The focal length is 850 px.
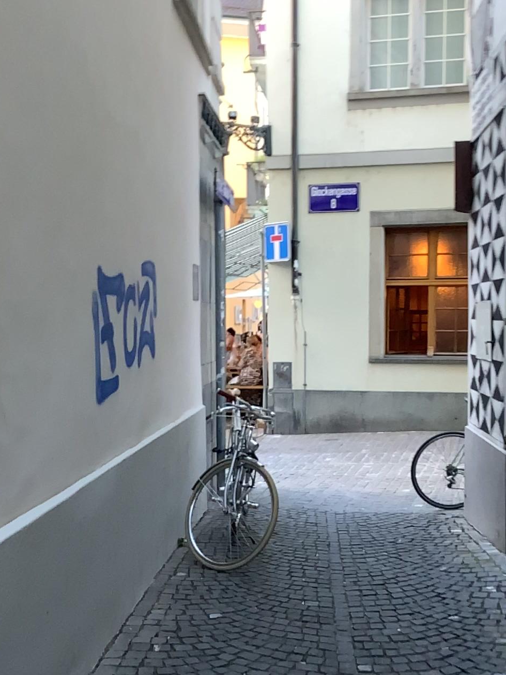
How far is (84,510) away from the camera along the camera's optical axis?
10.8 feet

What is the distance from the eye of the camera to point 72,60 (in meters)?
3.31

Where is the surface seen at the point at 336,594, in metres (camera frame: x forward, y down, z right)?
(4.44, 1.36, 0.44)

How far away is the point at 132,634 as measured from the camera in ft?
12.3

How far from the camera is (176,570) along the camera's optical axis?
484cm

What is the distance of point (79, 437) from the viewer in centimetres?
338

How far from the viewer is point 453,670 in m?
3.37

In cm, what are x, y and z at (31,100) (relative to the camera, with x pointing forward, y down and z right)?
(283, -76, -71)

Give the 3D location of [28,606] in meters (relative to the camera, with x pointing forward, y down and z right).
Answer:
(2.60, 0.82, -0.69)

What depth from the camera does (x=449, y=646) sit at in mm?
3636

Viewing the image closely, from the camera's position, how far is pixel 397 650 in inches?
143

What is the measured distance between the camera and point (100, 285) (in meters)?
3.72
